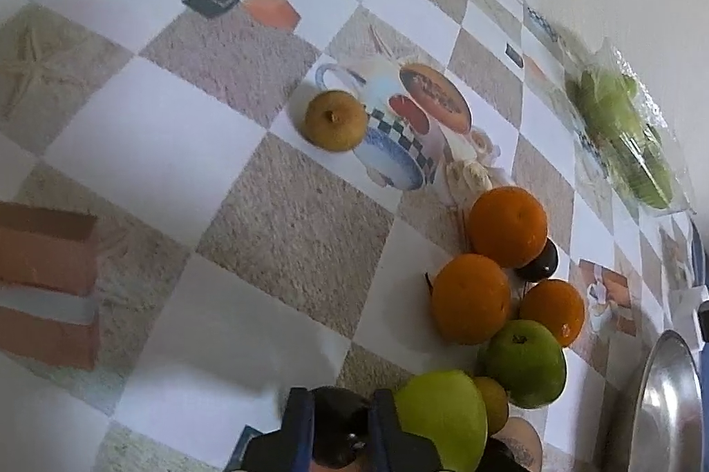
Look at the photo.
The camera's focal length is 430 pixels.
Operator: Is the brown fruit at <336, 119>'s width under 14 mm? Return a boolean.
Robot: False
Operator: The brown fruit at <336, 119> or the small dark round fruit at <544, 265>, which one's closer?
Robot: The brown fruit.
